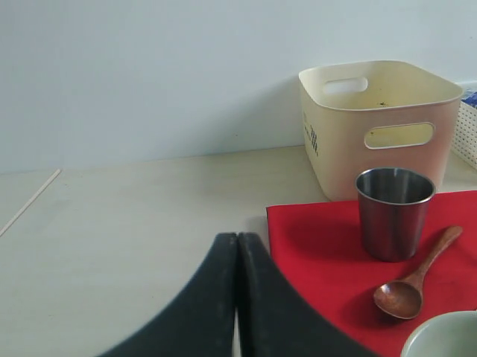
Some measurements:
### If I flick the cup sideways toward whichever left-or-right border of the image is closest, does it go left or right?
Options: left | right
right

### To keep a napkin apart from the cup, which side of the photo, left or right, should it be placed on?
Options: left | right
left

